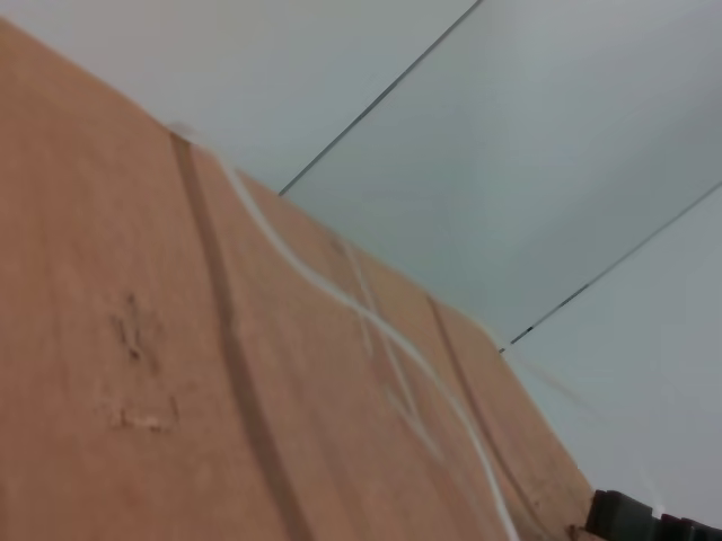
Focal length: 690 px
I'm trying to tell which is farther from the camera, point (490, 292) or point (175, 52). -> Point (490, 292)
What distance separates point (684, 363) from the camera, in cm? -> 74.6cm
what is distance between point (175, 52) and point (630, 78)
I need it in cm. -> 45.8cm
